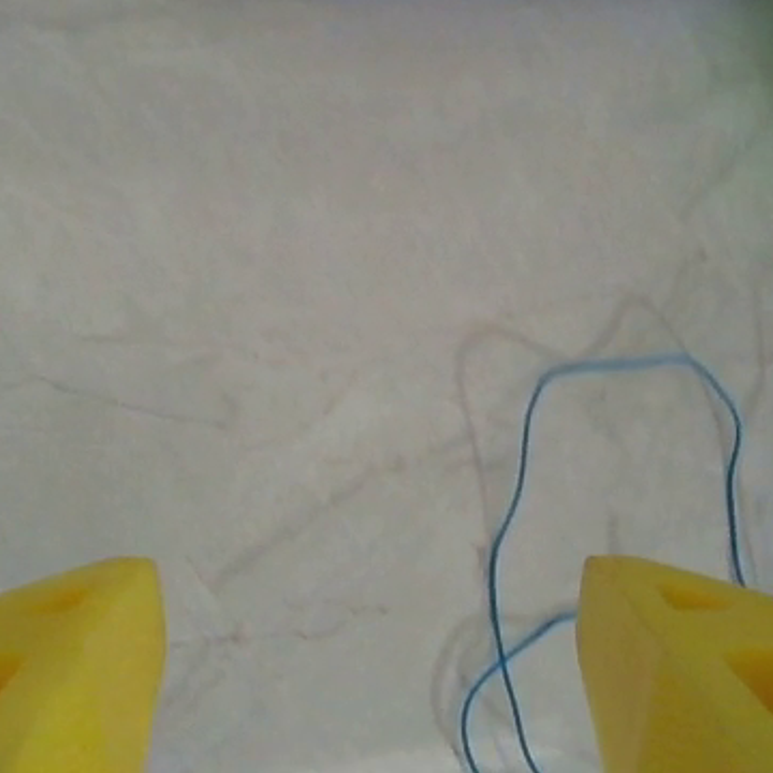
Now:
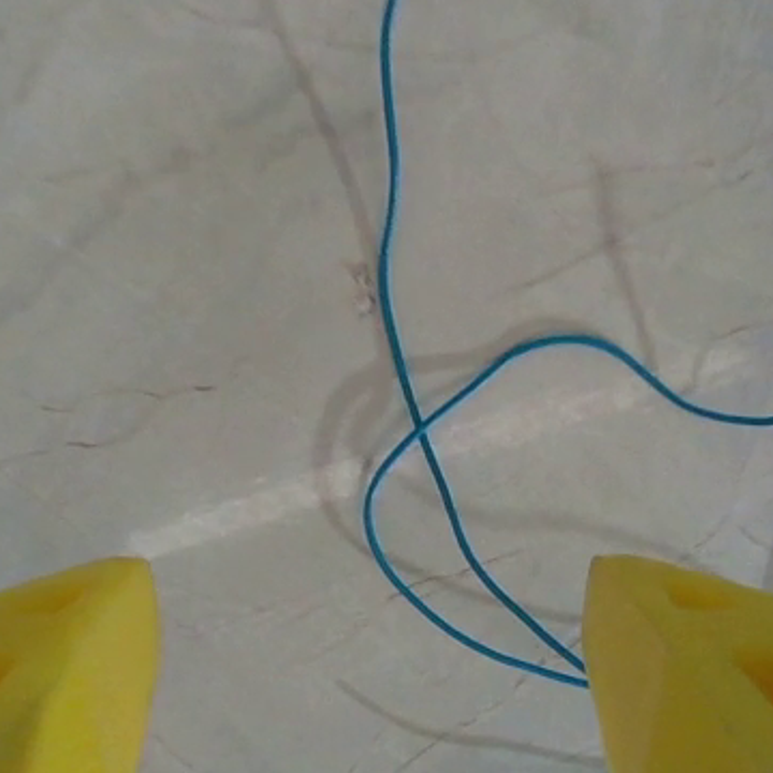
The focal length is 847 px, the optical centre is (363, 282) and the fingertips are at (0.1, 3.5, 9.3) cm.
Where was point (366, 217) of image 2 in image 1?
[488, 520]
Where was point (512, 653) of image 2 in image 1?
out of view
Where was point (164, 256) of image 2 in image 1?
[378, 520]
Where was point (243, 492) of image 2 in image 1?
[388, 687]
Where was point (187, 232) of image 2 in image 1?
[394, 508]
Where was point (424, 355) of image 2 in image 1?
[508, 613]
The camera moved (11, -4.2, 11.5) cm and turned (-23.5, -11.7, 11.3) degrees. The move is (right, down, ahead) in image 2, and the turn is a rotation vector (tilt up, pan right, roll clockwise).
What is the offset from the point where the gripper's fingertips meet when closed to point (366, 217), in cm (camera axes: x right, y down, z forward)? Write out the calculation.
Match in image 1: (488, 520)
Lens distortion: small
With the camera's turn undone = (488, 520) rotated by (23.5, 11.7, -11.3) degrees = (681, 122)
Parallax in x = 681 - 366 = 315 px
Pixels from centre = 681 - 363 = 318 px
Depth = (focal length * move right - pixels from centre * move ahead) / parallax = (847 * 11 - 318 * 11.5) / 315 = (9317 - 3657) / 315 = 5660 / 315 = 18.0 cm
Right of the camera = (x - centre x) * depth / focal length = (366 - 363) * 18.0 / 847 = 0.1 cm
Down from the camera = (y - centre y) * depth / focal length = (217 - 282) * 18.0 / 847 = -1.4 cm
Offset = (right, down, depth) - fingertips = (0.1, -1.4, 18.0) - (0.1, 3.5, 9.3) = (0.0, -4.9, 8.7) cm
Would the fingertips close on that exact spot? no
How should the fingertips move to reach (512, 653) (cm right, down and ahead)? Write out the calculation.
Match in image 1: out of view, so can't triangulate
Depth: about 20.3 cm
Right of the camera = (x - centre x) * depth / focal length = (512 - 363) * 20.3 / 847 = 3.6 cm
Down from the camera = (y - centre y) * depth / focal length = (653 - 282) * 20.3 / 847 = 8.9 cm
Offset = (right, down, depth) - fingertips = (3.6, 8.9, 20.3) - (0.1, 3.5, 9.3) = (3.5, 5.4, 11.0) cm
Would the fingertips close on that exact spot? no
